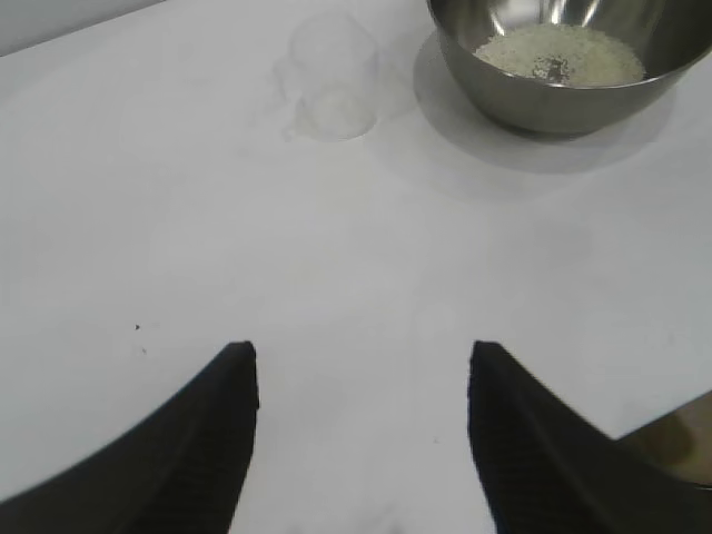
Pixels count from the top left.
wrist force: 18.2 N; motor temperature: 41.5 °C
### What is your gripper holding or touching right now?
My gripper isn't holding anything.

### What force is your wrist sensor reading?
My wrist force sensor reads 18.2 N.

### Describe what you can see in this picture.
Two dark gripper fingers are open above a white tabletop, with a clear, see-through cup-like object and a metal bowl of pale grains that looks like rice farther back.

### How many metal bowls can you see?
There is one metal bowl.

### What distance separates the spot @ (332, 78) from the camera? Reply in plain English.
The spot @ (332, 78) sits about 0.440 metres away.

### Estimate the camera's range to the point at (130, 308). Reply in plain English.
That's 0.402 metres.

